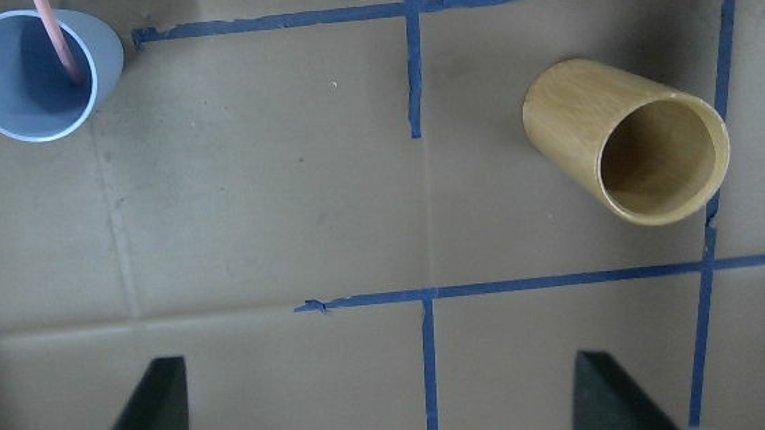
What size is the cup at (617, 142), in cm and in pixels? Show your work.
Actual span ≈ 14.3 cm
Endpoints: (523, 108), (721, 180)
Span in the image = √((721 - 523)² + (180 - 108)²) = 211 px
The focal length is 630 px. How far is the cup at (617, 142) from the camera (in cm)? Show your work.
Distance = focal length · actual span / span in the image = 630 · 14.3 / 211 = 42.7 cm
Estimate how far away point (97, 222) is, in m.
0.507
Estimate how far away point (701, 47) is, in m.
0.478
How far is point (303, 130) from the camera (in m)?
0.489
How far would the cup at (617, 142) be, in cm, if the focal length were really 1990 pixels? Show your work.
Distance = focal length · actual span / span in the image = 1990 · 14.3 / 211 = 134.9 cm
